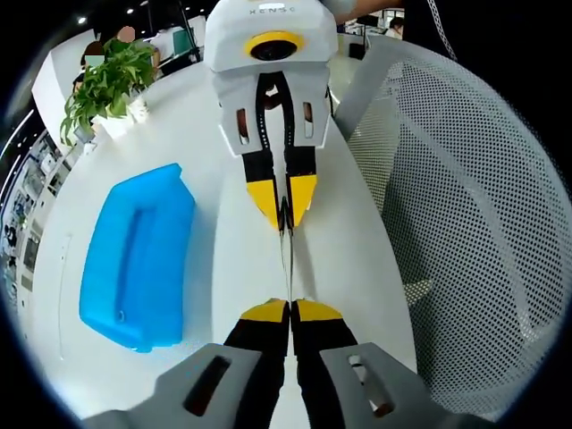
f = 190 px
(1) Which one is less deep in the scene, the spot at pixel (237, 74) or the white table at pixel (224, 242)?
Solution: the spot at pixel (237, 74)
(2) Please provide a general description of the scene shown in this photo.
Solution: A gripper with yellow-tipped fingers extends over a white table, facing a second gripper with yellow tips, and a thin, pointed object lies between them. A blue plastic container rests on the table to the left, and a grey mesh basket stands to the right. A green potted plant and parts of an indoor workspace are visible in the background.
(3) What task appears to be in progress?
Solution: Two grippers handling a thin object
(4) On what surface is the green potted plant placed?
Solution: On the white table
